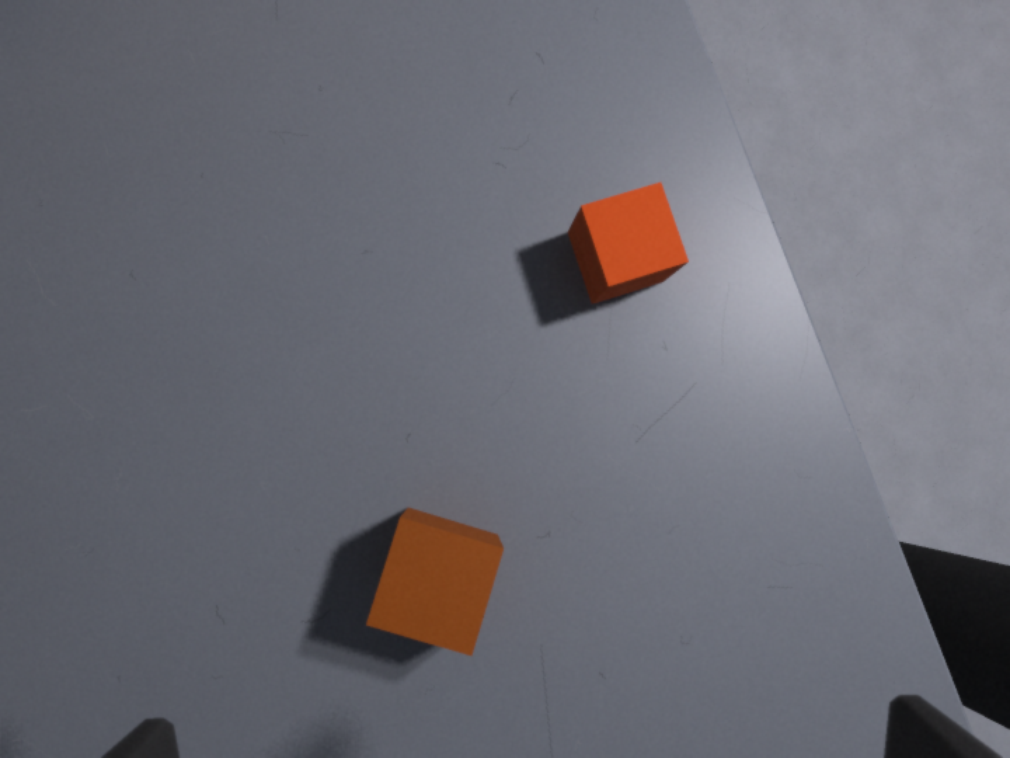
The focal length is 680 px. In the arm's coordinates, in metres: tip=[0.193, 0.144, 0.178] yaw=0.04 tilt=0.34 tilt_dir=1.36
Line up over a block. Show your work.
Block: pixel (626, 243)
Going straight down, the gripper lands at: (489, 575)
Offset right in the image ≈ 0.045 m
Offset up in the image ≈ 0.103 m
Image right, in the arm's axes = (cos(yaw), sin(yaw)) = (cos(0.04), sin(0.04)) = (0.999, 0.040)
Image up, in the arm's axes = (-sin(yaw), cos(yaw)) = (-0.040, 0.999)
Move = offset right × image right + offset up × image up = 0.045 × (0.999, 0.040) + 0.103 × (-0.040, 0.999) = (0.041, 0.105) m
Goal = tip + move = (0.193, 0.144) + (0.041, 0.105) = (0.234, 0.249) m
Length of the move = √(0.041² + 0.105²) = 0.113 m
Lined up before the move (within 0.02 m)? 0.113 ≥ 0.02, so no
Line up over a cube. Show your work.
Cube: pixel (436, 581)
Going straight down, the gripper lands at: (489, 575)
Offset right in the image ≈ -0.016 m
Offset up in the image ≈ 0.006 m
Image right, in the arm's axes = (cos(yaw), sin(yaw)) = (cos(0.04), sin(0.04)) = (0.999, 0.040)
Image up, in the arm's axes = (-sin(yaw), cos(yaw)) = (-0.040, 0.999)
Move = offset right × image right + offset up × image up = -0.016 × (0.999, 0.040) + 0.006 × (-0.040, 0.999) = (-0.016, 0.005) m
Goal = tip + move = (0.193, 0.144) + (-0.016, 0.005) = (0.177, 0.149) m
Length of the move = √((-0.016)² + 0.005²) = 0.017 m
Lined up before the move (within 0.02 m)? 0.017 < 0.02, so yes
